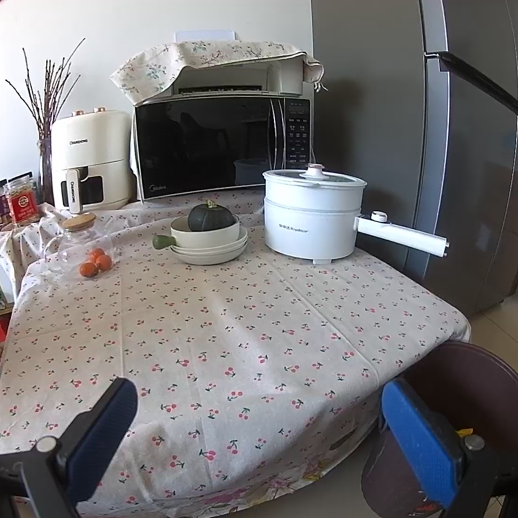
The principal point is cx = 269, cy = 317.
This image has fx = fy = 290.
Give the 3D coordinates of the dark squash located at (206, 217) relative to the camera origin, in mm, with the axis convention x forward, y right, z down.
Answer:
(589, -110, -170)
